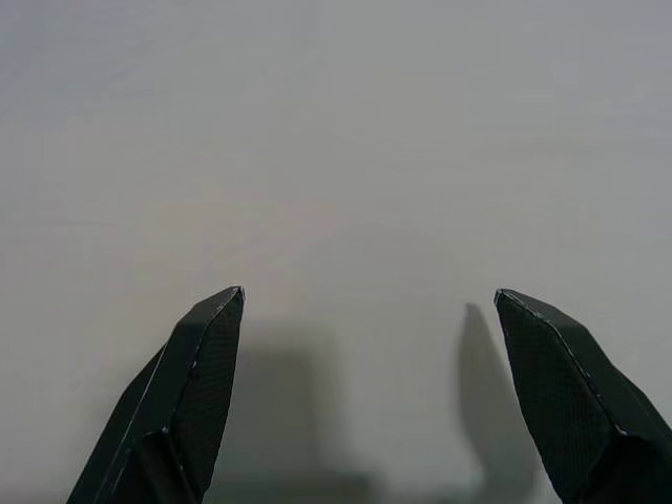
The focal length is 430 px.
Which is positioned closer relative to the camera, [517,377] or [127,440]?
[127,440]

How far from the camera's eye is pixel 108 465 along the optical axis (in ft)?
0.197

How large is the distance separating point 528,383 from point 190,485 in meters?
0.070

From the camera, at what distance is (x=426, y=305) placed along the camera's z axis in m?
0.120

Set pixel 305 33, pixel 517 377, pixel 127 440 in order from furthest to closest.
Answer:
pixel 305 33, pixel 517 377, pixel 127 440

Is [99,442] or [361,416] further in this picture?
[361,416]

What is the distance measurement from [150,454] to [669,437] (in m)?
0.078

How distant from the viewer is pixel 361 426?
0.107 metres

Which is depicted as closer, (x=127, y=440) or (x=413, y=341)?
(x=127, y=440)

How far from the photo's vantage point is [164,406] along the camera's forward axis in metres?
0.067

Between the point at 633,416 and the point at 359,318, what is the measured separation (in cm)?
6.7

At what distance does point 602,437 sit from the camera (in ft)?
0.217

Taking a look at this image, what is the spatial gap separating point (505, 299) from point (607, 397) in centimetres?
3.8

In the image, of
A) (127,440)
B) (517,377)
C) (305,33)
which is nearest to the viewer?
(127,440)

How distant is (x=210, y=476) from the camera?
7.9 cm

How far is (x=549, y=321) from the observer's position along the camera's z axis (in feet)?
0.275

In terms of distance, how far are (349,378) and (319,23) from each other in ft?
0.511

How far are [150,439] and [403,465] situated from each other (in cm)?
6.4

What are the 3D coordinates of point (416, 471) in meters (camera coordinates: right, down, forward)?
(0.019, 0.055, 0.102)

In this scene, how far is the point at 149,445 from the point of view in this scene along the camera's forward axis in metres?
0.064

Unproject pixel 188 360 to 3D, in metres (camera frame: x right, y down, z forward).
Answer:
(-0.026, 0.020, 0.074)

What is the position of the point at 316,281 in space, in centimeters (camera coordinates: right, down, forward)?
(-0.6, 1.0, 12.4)

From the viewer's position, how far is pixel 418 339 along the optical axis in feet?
0.379
